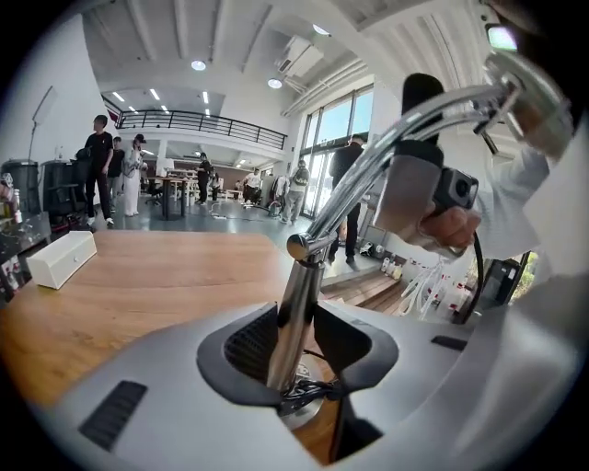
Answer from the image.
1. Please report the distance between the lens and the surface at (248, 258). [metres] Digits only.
0.6
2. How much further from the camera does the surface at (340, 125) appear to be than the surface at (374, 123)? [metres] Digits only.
1.3
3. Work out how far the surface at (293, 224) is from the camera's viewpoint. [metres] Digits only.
3.9
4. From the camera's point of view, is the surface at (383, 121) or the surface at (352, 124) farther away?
surface at (352, 124)
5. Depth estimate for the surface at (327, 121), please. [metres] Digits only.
4.3
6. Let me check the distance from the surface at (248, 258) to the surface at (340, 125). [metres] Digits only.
5.2
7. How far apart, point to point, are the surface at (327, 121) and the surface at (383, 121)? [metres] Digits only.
2.8
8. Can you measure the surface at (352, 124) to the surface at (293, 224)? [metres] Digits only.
3.6
